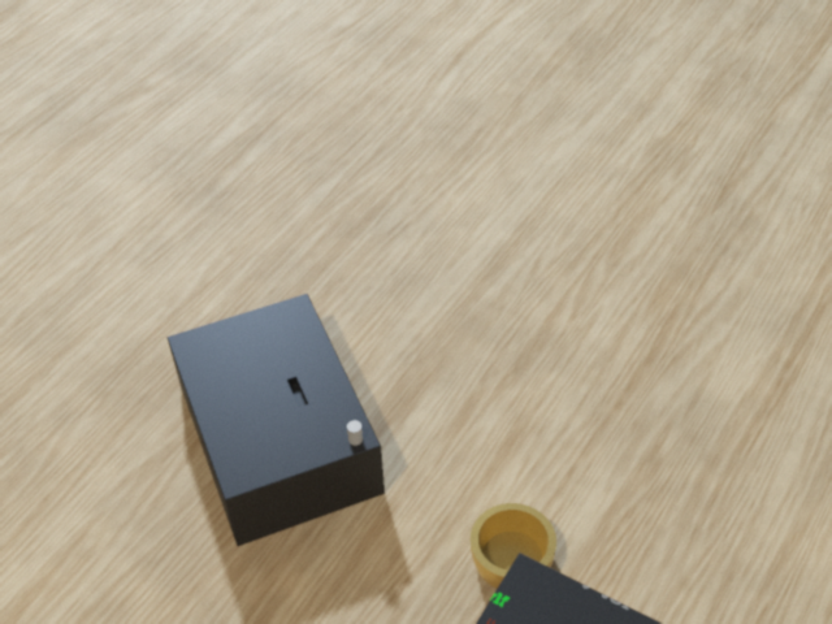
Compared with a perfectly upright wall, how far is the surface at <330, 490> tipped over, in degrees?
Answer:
0 degrees
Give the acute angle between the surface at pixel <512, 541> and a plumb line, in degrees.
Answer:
90 degrees
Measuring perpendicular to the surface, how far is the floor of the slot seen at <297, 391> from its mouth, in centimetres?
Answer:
0.5 cm
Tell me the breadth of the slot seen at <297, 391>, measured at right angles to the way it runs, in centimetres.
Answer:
0.5 cm
